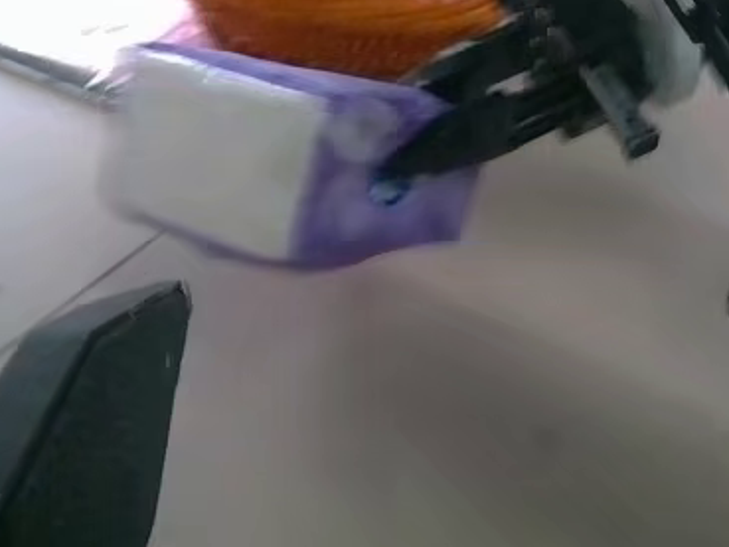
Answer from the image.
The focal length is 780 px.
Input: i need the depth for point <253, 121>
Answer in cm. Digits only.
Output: 24.7
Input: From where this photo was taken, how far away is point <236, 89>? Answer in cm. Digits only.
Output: 24.8
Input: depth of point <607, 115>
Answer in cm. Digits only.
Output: 26.9
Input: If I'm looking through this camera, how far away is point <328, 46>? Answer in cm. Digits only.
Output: 37.7
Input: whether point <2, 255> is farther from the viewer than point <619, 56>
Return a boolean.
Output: true
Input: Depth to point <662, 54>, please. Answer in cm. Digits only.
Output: 25.6
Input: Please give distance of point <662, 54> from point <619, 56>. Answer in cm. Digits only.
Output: 1.4
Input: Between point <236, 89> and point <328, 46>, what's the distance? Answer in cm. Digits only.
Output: 14.1
